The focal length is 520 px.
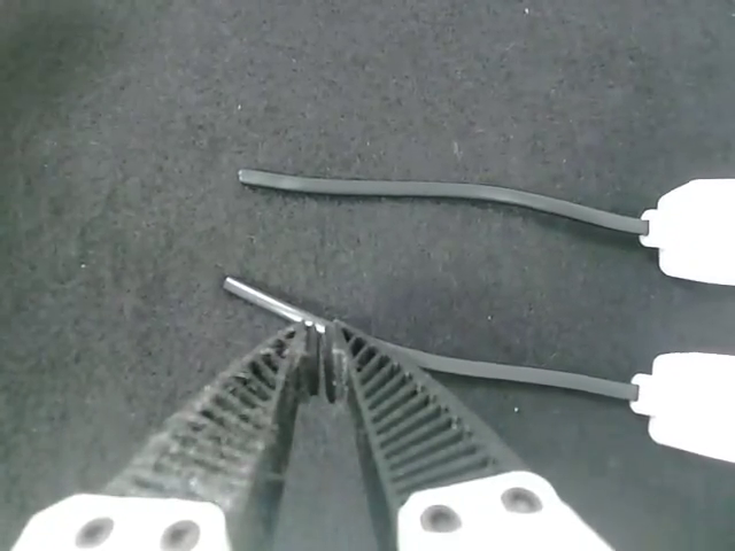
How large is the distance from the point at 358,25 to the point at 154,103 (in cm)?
7.6

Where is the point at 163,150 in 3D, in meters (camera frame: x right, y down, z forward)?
(-0.066, -0.039, 0.175)

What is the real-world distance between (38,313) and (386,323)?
0.108m

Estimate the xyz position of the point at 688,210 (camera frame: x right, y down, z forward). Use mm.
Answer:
(101, -17, 162)

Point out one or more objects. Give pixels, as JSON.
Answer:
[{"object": "thin black cable", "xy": [495, 370]}]

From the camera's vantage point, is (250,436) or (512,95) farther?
(512,95)

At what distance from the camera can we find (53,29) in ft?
0.602

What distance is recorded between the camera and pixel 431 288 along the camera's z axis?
6.58 inches

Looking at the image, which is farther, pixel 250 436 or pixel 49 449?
pixel 49 449

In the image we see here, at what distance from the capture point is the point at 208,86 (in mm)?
180

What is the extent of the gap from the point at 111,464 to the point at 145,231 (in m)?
0.071

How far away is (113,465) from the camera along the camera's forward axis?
0.155m

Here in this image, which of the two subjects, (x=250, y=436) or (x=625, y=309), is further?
(x=625, y=309)

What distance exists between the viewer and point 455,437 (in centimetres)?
9.2

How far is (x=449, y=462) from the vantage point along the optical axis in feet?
0.286

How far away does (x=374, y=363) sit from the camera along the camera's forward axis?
0.374ft

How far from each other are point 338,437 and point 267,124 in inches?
4.13

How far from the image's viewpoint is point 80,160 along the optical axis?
6.83 inches
